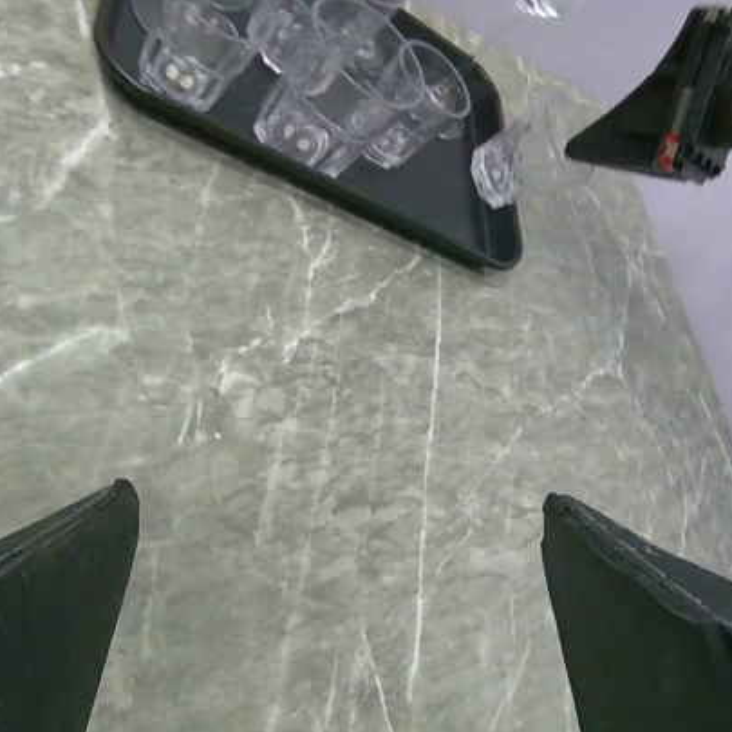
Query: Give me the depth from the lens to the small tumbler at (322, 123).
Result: 19.7 inches
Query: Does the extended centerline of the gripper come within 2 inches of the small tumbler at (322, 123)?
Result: No
